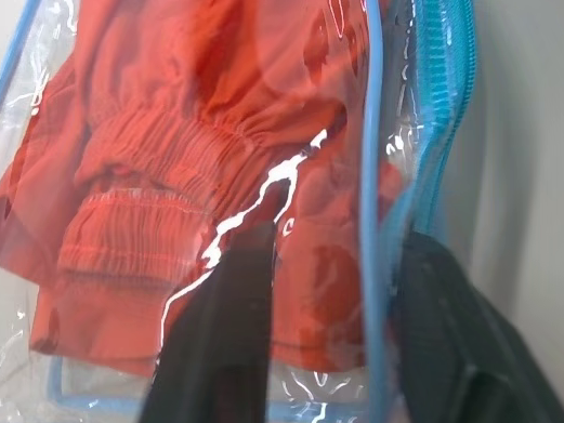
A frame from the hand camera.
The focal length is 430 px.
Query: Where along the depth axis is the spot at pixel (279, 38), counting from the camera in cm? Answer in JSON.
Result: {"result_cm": 14}
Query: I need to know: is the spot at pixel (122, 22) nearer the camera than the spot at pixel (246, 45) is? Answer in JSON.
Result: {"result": false}
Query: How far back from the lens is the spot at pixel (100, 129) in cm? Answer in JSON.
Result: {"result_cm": 17}
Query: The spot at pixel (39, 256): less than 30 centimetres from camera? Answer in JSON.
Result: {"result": true}
